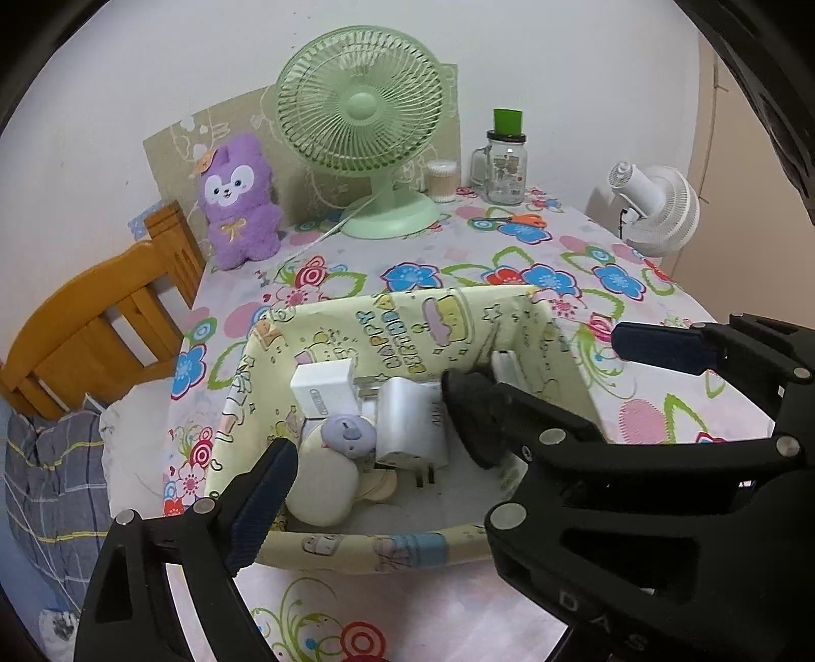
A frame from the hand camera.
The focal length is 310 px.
Q: As the frame is displayed, does the yellow cartoon-print box @ (x=408, y=316) sit down or up from the cream oval case @ (x=324, y=484)?
A: Up.
Q: The yellow cartoon-print box @ (x=408, y=316) is the destination. Which way should the purple plush be pushed: left or right?
A: Right.
Q: Which side of the image would the white clip fan @ (x=657, y=214) move toward on its way to the yellow cartoon-print box @ (x=408, y=316), the left or the right?
A: Left.
Q: Would carrying the purple plush to the white clip fan @ (x=657, y=214) move it farther from the camera or closer to the camera?
A: Farther.
Q: The purple plush doesn't move, so does the square white charger @ (x=324, y=390) have to travel farther from the camera or closer to the camera to get to it?
A: Farther.
Q: Relative to the taller white charger @ (x=413, y=423), where is the square white charger @ (x=324, y=390) along the camera's left/right, up/down and forward/back axes?
A: Left 6.3 cm, up 1.9 cm, forward 1.6 cm.
Q: To get to the cream oval case @ (x=324, y=484), what vertical direction in the photo does the purple plush need to move in?
A: Down.
